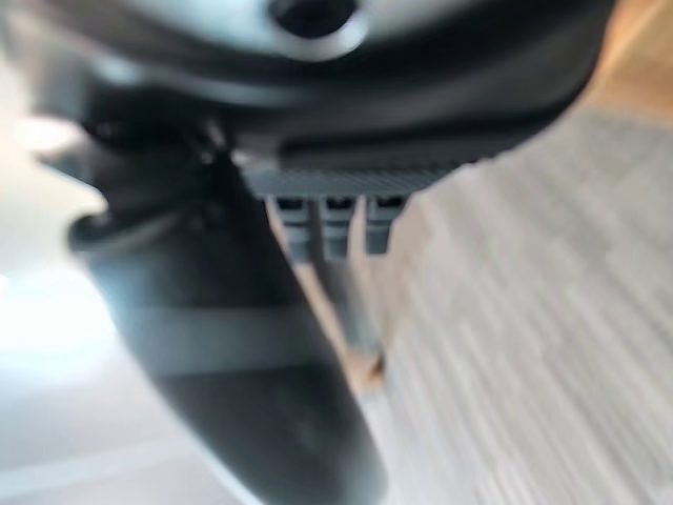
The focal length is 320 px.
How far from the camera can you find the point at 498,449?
0.809 meters

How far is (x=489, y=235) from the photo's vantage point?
0.795 m

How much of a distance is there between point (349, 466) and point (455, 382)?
38.10 inches

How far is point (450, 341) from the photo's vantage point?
92.5 cm

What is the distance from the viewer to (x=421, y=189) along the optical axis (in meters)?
0.080

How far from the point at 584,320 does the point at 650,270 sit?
140 mm

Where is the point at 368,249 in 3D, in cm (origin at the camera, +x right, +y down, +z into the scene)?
(1.4, -0.6, 13.5)

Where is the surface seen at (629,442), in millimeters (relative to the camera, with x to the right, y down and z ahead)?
(523, 317, 555)

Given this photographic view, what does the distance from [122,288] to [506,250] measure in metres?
0.831

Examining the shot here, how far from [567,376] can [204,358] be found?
0.800m

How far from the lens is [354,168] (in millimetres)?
68

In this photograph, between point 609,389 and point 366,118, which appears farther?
point 609,389

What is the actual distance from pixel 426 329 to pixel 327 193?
3.281 feet

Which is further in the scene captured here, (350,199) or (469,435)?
(469,435)

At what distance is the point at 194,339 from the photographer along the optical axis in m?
0.060

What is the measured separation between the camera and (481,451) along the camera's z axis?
0.855 m

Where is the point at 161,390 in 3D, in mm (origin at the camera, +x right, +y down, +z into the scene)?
(-34, 24, 61)

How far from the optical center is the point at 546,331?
2.248 ft

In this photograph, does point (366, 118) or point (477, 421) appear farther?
point (477, 421)

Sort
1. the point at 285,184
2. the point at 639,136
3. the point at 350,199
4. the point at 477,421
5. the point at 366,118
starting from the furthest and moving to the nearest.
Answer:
1. the point at 477,421
2. the point at 639,136
3. the point at 350,199
4. the point at 285,184
5. the point at 366,118

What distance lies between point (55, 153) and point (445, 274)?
953mm

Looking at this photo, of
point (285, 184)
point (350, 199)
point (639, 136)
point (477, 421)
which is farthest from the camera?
point (477, 421)

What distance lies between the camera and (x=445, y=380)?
3.134ft
